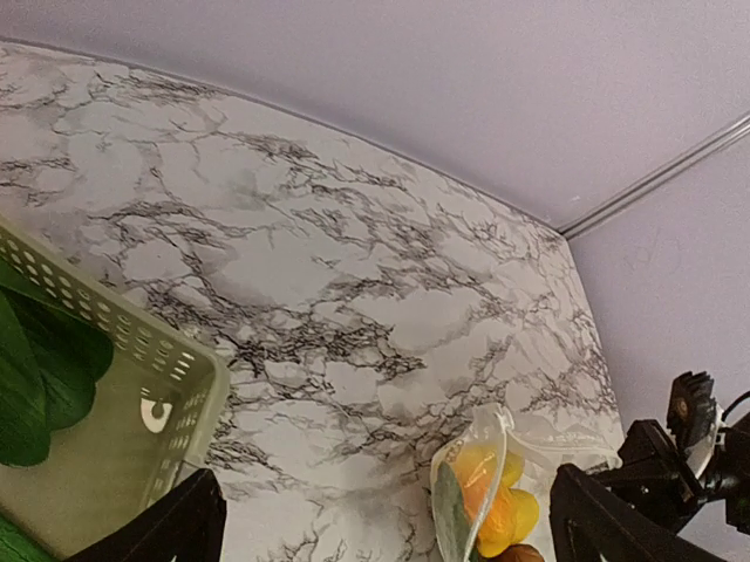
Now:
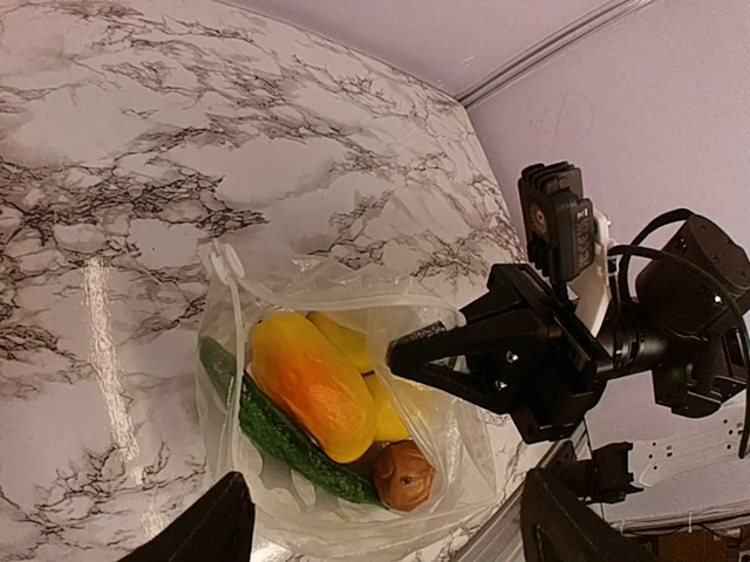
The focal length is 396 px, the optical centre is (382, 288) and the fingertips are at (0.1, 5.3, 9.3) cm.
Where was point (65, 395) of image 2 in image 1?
[271, 500]
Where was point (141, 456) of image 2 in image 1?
[324, 549]
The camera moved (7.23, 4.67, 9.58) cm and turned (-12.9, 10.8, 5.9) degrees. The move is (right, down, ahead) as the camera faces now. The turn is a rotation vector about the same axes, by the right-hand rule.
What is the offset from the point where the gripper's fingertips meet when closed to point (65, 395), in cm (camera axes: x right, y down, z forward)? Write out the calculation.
In image 1: (271, 500)
Lens distortion: too large to triangulate
Depth by eye ≈ 18.4 cm
Right of the camera ≈ -19.6 cm
Down from the camera ≈ 6.6 cm
From the fingertips = (right, down, depth) - fingertips = (-19.6, 6.6, 18.4) - (0.1, 5.3, 9.3) = (-19.7, 1.3, 9.1) cm
Is that point where the fingertips would close? no
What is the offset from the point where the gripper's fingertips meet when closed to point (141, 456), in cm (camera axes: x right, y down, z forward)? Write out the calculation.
In image 1: (324, 549)
Lens distortion: too large to triangulate
Depth by eye ≈ 20.6 cm
Right of the camera ≈ -15.5 cm
Down from the camera ≈ 10.7 cm
From the fingertips = (right, down, depth) - fingertips = (-15.5, 10.7, 20.6) - (0.1, 5.3, 9.3) = (-15.6, 5.4, 11.3) cm
Is that point where the fingertips would close? no
